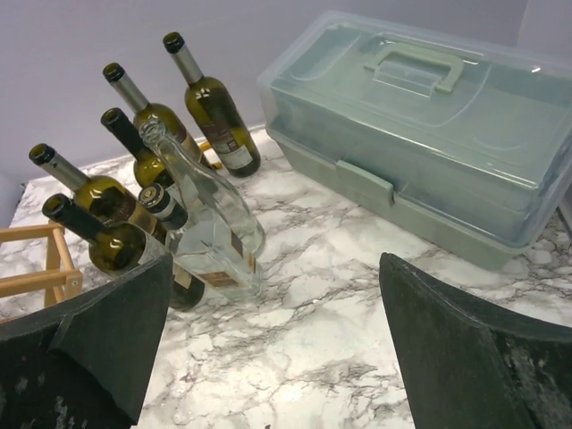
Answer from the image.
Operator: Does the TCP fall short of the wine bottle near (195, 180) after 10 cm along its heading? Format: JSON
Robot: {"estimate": true}
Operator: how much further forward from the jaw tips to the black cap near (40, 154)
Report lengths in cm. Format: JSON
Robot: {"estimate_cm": 25.7}
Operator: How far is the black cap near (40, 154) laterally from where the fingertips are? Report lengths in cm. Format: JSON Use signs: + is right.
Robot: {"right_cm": -30.0}
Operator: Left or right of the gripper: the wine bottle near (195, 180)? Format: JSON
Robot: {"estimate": "left"}
